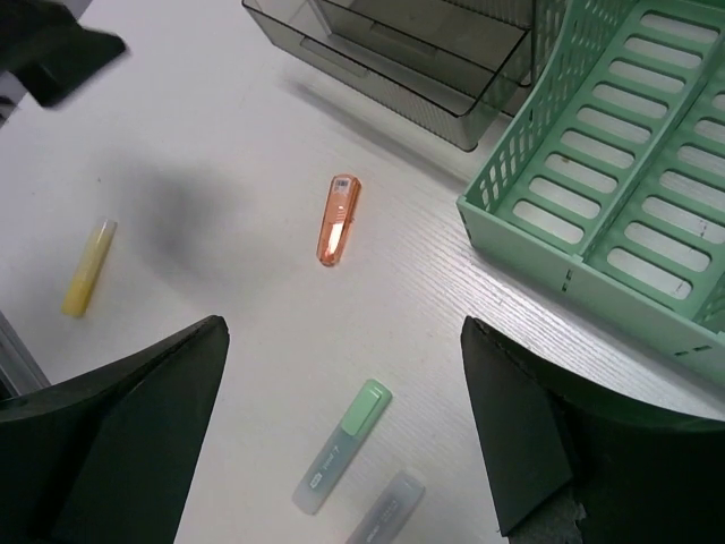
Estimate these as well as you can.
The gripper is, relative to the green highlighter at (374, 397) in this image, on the left.
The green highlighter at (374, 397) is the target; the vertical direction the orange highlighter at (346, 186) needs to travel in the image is down.
